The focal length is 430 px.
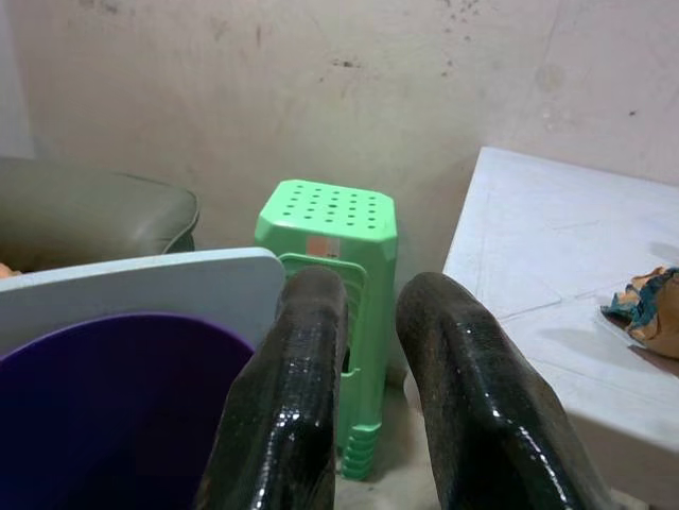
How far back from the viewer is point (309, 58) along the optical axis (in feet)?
3.100

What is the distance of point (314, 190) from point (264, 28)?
0.392 meters

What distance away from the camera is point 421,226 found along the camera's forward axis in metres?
1.014

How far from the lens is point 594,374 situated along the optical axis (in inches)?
10.31

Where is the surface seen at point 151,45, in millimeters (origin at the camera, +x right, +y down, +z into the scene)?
(-471, -509, 1042)

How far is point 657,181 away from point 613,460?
0.835 m

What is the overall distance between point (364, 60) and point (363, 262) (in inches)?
17.87

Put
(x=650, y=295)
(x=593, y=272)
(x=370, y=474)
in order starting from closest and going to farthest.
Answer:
(x=650, y=295) → (x=593, y=272) → (x=370, y=474)

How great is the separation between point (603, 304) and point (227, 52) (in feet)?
3.124

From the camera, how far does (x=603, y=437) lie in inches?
9.10

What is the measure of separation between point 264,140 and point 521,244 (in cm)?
76.9

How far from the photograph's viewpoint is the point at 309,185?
2.965 ft

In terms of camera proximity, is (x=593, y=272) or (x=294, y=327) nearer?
(x=294, y=327)

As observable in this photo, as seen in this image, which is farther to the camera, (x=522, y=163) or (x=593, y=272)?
(x=522, y=163)

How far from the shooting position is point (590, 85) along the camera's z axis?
835 millimetres

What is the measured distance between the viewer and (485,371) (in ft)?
0.207

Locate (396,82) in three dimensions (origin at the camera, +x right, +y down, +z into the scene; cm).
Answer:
(11.2, -36.5, 91.2)

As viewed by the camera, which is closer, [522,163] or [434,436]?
[434,436]

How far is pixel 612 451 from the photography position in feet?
0.760

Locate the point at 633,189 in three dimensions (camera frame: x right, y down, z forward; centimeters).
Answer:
(53.3, -11.7, 78.3)

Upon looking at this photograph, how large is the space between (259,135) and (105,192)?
37.1 cm

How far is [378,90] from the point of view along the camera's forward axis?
36.55 inches

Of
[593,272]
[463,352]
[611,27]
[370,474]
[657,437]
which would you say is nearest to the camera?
[463,352]
